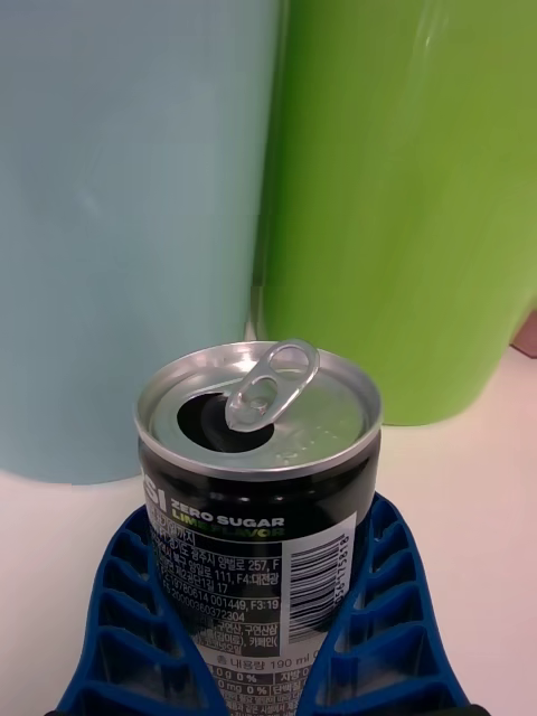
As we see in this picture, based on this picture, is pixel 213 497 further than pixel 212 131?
No

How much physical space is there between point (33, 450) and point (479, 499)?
207mm

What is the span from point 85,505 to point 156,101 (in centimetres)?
16.2

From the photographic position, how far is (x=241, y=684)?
4.24 inches

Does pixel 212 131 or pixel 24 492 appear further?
pixel 24 492

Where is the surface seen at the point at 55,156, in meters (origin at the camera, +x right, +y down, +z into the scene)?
(-0.050, -0.049, 0.104)

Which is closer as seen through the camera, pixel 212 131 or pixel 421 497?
pixel 212 131

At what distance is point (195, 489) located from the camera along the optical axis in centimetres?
8.9

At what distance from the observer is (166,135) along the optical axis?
4.45 inches

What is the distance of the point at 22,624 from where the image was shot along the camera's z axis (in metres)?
0.15

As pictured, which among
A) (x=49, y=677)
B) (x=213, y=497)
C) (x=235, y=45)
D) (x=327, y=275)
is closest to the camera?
(x=213, y=497)

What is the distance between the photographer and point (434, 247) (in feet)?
0.55

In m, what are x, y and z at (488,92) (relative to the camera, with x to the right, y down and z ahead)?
(0.068, -0.082, 0.133)

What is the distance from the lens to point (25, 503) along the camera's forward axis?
0.623ft

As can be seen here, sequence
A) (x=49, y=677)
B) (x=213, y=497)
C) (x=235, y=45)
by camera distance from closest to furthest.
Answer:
(x=213, y=497), (x=235, y=45), (x=49, y=677)

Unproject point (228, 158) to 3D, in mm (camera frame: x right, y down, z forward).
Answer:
(-12, -62, 134)

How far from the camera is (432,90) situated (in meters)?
0.14

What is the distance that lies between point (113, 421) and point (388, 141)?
144 millimetres

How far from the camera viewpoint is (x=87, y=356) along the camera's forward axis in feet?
0.48

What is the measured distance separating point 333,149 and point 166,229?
0.07 m

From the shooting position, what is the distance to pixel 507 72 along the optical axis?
0.13 m

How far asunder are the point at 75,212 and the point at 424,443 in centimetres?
20.3

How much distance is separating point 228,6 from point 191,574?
135 mm
